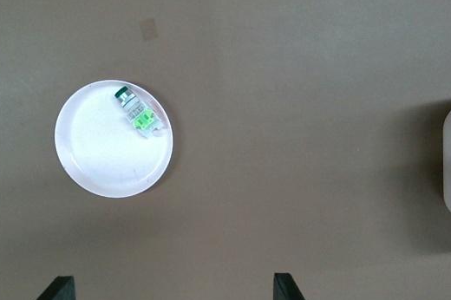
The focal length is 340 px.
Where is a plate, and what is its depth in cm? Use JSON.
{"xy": [103, 153], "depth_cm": 54.4}
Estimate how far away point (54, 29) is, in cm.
51.4
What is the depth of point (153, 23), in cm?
50.8
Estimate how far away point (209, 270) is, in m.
0.577
